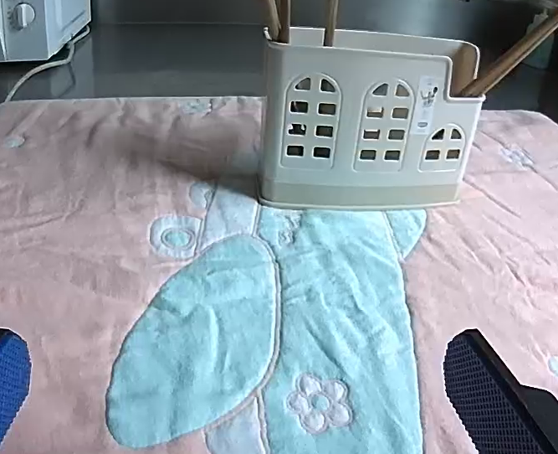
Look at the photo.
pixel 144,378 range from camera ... 29 cm
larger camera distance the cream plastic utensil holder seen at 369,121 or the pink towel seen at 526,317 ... the cream plastic utensil holder
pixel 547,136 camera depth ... 64 cm
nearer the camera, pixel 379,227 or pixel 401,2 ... pixel 379,227
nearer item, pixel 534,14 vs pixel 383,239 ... pixel 383,239
